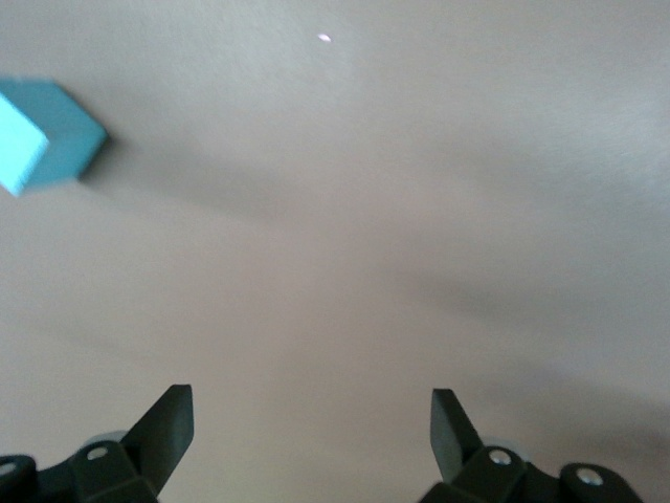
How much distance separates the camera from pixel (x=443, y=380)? 38.3 cm
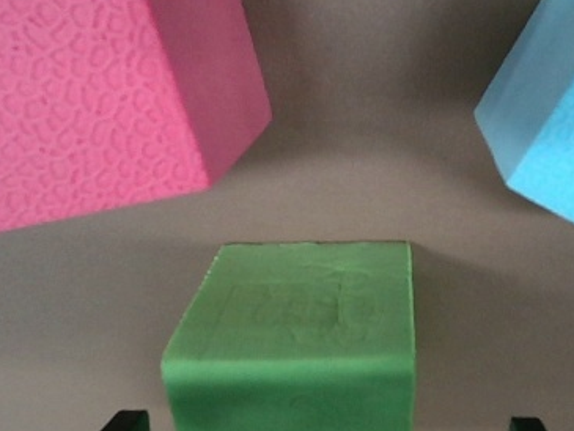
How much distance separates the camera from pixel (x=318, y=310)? 15.6 cm
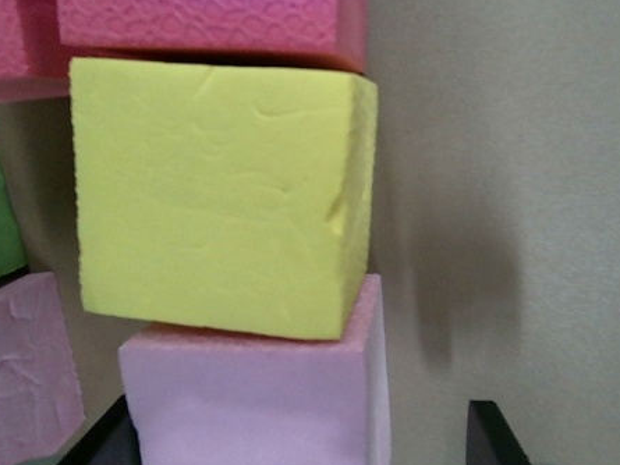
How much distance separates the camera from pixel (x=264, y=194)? 11.5 cm
